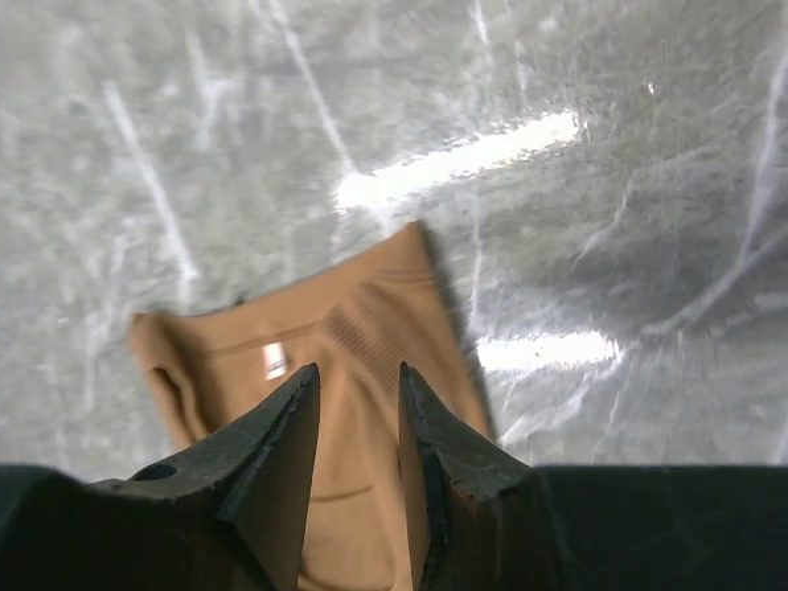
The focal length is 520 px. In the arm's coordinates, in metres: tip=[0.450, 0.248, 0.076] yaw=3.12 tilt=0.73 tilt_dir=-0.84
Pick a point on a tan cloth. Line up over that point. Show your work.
Tan cloth: pixel (369, 316)
Where the gripper would land: (438, 321)
Gap right in the picture ≈ -0.021 m
Gap up in the picture ≈ 0.003 m
Picture right, in the arm's axes = (cos(yaw), sin(yaw)) = (cos(3.12), sin(3.12)) = (-1.000, 0.022)
Picture up, in the arm's axes = (-sin(yaw), cos(yaw)) = (-0.022, -1.000)
Move = gap right · picture right + gap up · picture up = -0.021 · (-1.000, 0.022) + 0.003 · (-0.022, -1.000) = (0.021, -0.003) m
New position = tip + move = (0.450, 0.248) + (0.021, -0.003) = (0.471, 0.245) m
Distance to move = √(0.021² + (-0.003)²) = 0.021 m
Lined up to begin with (within 0.02 m)? 0.021 ≥ 0.02, so no
